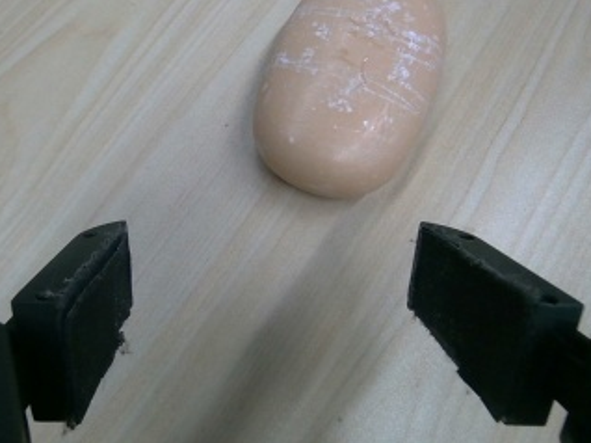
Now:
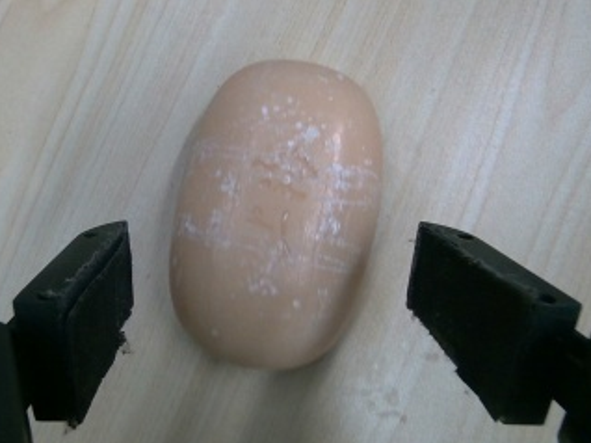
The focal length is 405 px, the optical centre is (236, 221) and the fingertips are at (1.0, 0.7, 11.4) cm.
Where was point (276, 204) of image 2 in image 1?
[360, 49]
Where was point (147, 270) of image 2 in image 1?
[225, 121]
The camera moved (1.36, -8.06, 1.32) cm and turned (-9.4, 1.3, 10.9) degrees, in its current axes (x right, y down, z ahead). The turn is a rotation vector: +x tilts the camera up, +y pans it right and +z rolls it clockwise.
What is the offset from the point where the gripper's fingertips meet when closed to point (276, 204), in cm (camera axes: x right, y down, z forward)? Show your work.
Same point in image 1: (360, 49)
Lens distortion: small
With the camera's turn undone = (360, 49) rotated by (9.4, -1.3, -10.9) degrees = (317, -57)
Shift in y = -57 - 204 = -261 px
Pixels from centre = -57 - 221 = -278 px
Depth = (focal length * move down - pixels from centre * move ahead) / shift = (405 * (-8.06) - (-278) * 1.32) / (-261) = (-3264.3 - (-366.96)) / (-261) = -2897.34 / (-261) = 11.1 cm
Right of the camera = (x - centre x) * depth / focal length = (276 - 236) * 11.1 / 405 = 1.1 cm
Down from the camera = (y - centre y) * depth / focal length = (204 - 221) * 11.1 / 405 = -0.5 cm
Offset = (right, down, depth) - fingertips = (1.1, -0.5, 11.1) - (1.0, 0.7, 11.4) = (0.1, -1.2, -0.3) cm
Between the fingers? maybe
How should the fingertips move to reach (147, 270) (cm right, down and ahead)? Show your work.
Same point in image 1: (225, 121)
Lens distortion: small
With the camera's turn undone = (225, 121) rotated by (9.4, -1.3, -10.9) degrees = (189, 52)
Shift in y = 52 - 270 = -218 px
Pixels from centre = 52 - 221 = -169 px
Depth = (focal length * move down - pixels from centre * move ahead) / shift = (405 * (-8.06) - (-169) * 1.32) / (-218) = (-3264.3 - (-223.08)) / (-218) = -3041.22 / (-218) = 14.0 cm
Right of the camera = (x - centre x) * depth / focal length = (147 - 236) * 14.0 / 405 = -3.1 cm
Down from the camera = (y - centre y) * depth / focal length = (270 - 221) * 14.0 / 405 = 1.7 cm
Offset = (right, down, depth) - fingertips = (-3.1, 1.7, 14.0) - (1.0, 0.7, 11.4) = (-4.1, 1.0, 2.6) cm
Between the fingers? no
